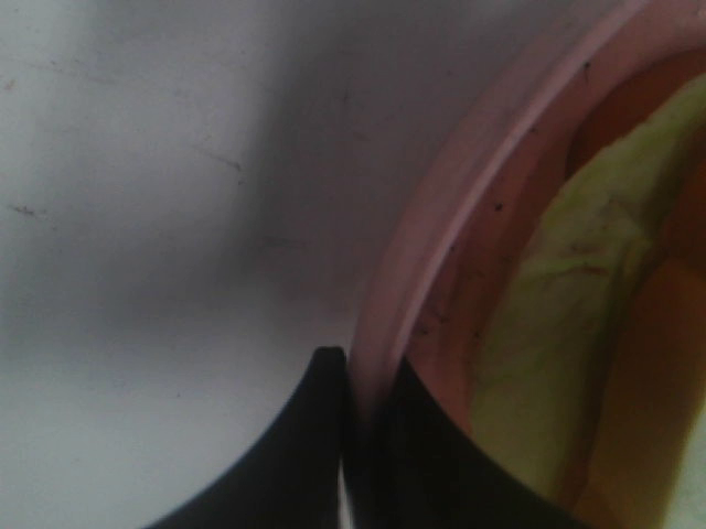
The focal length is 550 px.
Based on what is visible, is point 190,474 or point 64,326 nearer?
point 64,326

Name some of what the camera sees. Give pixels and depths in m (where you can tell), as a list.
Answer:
- pink plate (485,198)
- sandwich (563,332): 0.116 m

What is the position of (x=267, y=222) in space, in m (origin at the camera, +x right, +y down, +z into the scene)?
(-0.021, -0.005, 0.136)

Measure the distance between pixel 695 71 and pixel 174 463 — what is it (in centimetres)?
15.5

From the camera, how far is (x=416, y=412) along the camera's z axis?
0.287 ft

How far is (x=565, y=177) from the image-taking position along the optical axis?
0.350ft

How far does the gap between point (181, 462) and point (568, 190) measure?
123 millimetres

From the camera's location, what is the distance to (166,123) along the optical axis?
120mm

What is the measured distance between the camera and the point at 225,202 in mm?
131

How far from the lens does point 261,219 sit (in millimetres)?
136

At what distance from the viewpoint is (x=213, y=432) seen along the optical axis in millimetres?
153

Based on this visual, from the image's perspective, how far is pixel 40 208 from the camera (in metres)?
0.118

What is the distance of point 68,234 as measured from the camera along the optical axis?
122 millimetres

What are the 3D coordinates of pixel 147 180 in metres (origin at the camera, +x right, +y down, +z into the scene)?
(-0.046, -0.014, 0.123)

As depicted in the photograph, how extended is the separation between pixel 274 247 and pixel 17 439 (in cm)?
7.8

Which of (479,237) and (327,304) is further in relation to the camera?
(327,304)

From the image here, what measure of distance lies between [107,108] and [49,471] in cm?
9.4

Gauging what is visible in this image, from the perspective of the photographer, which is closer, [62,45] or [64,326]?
[62,45]
